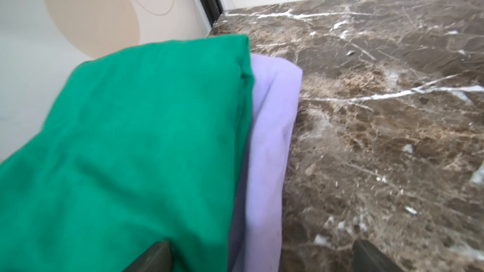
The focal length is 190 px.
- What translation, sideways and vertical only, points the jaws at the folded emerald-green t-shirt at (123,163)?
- 3.4 inches left, 0.9 inches up
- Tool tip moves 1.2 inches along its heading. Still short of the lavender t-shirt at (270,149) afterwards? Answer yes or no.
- yes
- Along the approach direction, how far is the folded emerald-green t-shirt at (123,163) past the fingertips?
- 1.5 inches
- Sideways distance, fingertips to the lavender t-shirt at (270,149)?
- 0.3 inches right
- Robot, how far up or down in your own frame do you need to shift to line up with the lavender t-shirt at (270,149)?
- 0.8 inches up
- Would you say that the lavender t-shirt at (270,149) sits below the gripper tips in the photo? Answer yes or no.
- no
